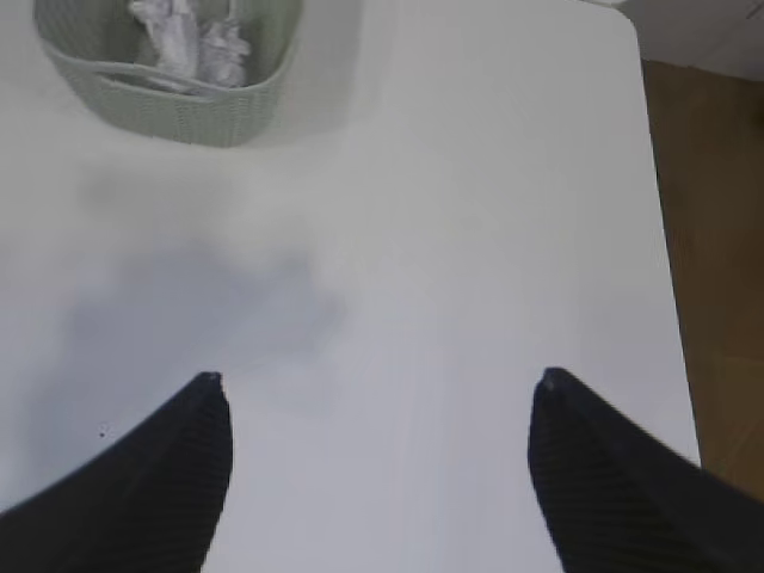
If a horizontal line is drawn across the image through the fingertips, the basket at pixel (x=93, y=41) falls above it.
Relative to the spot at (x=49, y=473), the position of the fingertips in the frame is higher.
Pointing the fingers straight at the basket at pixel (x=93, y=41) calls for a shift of 20 centimeters to the left and 4 centimeters up.
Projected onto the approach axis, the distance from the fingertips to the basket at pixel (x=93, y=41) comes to 36 centimeters.
